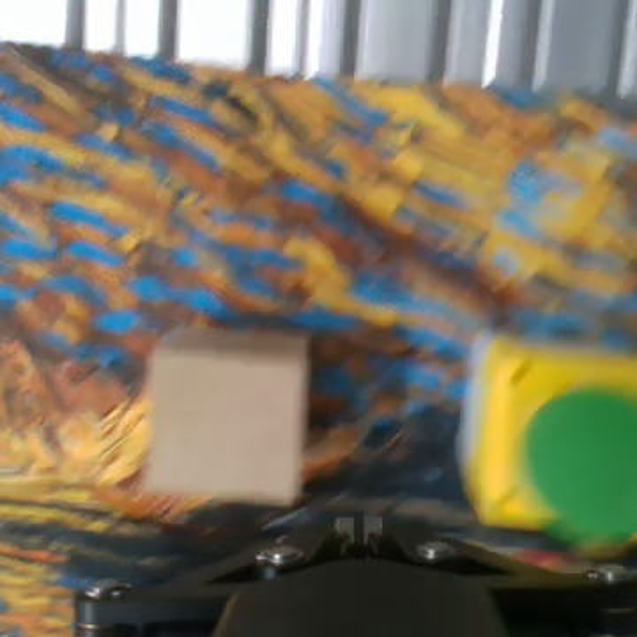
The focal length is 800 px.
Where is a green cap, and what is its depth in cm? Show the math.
Pixel: (602, 453)
Edges: (571, 391), (634, 535)
Apparent size = sqrt((634 - 571)^2 + (535 - 391)^2) = 157 px
True size: about 6.0 cm
Depth = focal length * true size / apparent size = 800 * 6.0 / 157 = 30.6 cm
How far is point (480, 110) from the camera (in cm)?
35.8
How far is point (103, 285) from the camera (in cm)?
36.3
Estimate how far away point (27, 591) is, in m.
0.379
